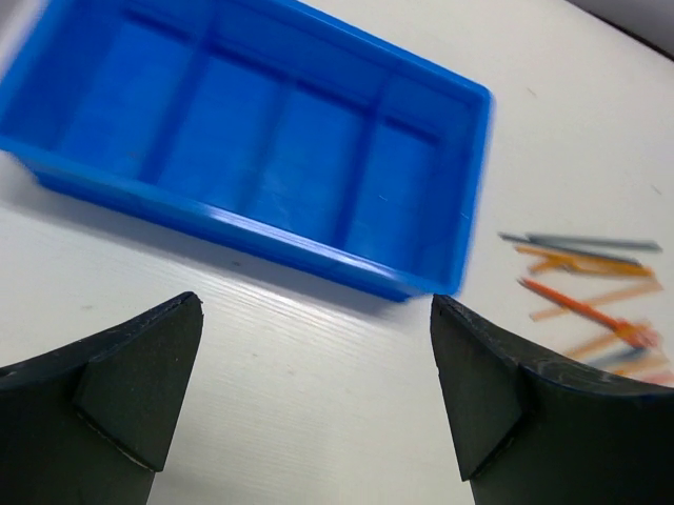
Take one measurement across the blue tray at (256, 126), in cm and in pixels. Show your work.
Real size ≈ 33.8 cm
Opposite edges: (24, 46), (475, 193)
Apparent size = √((475 − 24)² + (193 − 46)²) = 474 px
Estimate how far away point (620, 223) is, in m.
0.487
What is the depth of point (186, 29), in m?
0.372
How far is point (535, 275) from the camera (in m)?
0.438
